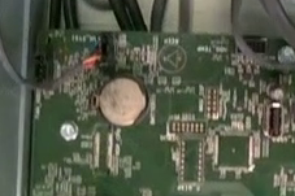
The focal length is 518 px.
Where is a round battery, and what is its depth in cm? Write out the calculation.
Location: (124, 98)
Endpoints: (111, 124), (134, 77)
Size in the image = √((134 - 111)² + (124 - 77)²) = 52 px
Actual size ≈ 2.2 cm
Distance = focal length × actual size / size in the image = 518 × 2.2 / 52 = 21.9 cm
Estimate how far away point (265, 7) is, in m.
0.16
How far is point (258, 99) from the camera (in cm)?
22.7
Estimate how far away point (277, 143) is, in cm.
22.6
